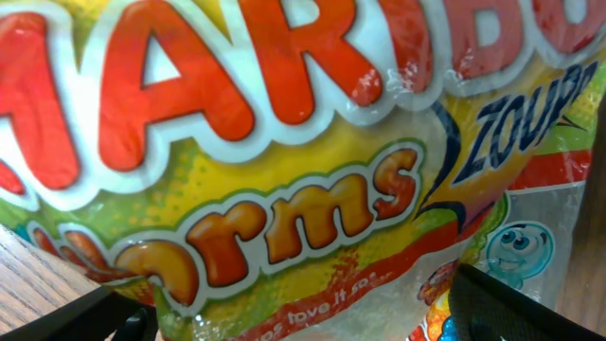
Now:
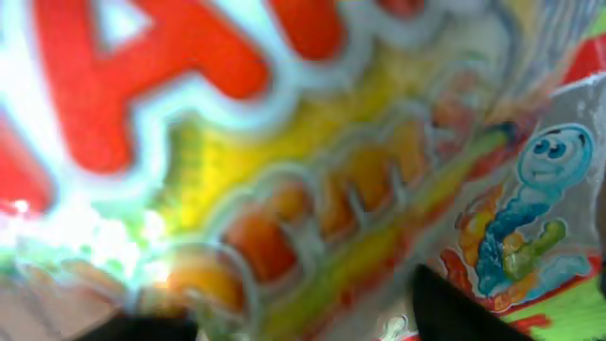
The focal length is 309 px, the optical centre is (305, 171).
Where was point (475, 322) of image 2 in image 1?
on the gripper
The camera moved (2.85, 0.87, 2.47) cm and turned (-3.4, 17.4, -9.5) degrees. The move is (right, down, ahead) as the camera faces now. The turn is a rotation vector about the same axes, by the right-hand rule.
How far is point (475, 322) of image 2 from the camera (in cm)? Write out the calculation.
In image 1: it moves with the camera, so can't triangulate
Estimated depth ≈ 6.1 cm
